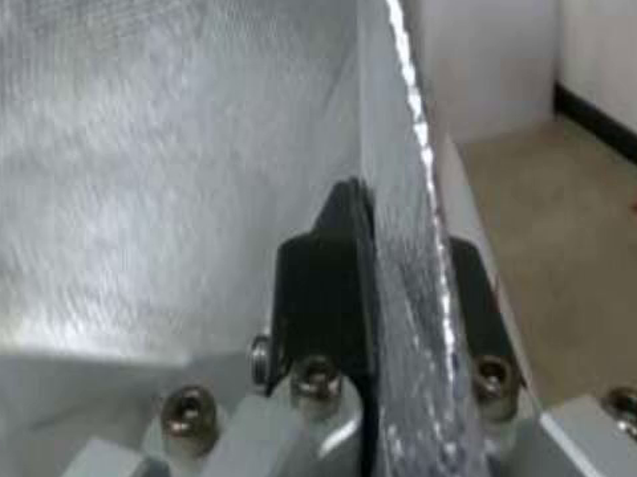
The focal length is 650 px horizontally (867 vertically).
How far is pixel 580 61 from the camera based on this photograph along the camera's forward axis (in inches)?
55.75

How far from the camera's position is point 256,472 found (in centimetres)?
7.7

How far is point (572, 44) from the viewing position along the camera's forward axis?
4.680 ft

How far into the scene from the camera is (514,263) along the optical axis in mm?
1110

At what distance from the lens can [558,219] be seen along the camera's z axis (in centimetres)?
118.6

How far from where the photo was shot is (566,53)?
4.781ft

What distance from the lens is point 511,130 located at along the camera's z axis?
1493 mm

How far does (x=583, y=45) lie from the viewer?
4.584 ft

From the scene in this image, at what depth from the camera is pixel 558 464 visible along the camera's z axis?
82 millimetres
